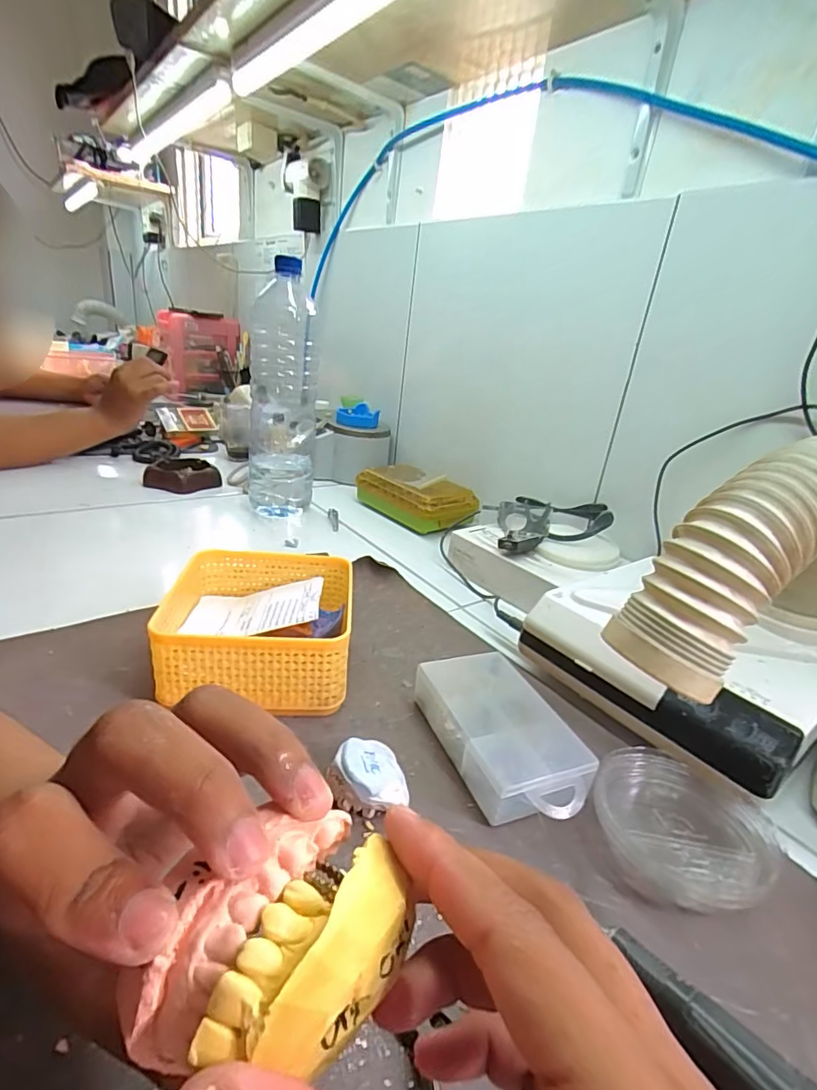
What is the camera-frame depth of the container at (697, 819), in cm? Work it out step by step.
Opposite edges: (591, 794), (774, 885)
Actual span across the view ≈ 11.7 cm
Apparent span = √((774 − 591)² + (885 − 794)²) = 204 px
Focal length ≈ 510 px
Depth = focal length × actual span / apparent span = 510 × 11.7 / 204 = 29.2 cm
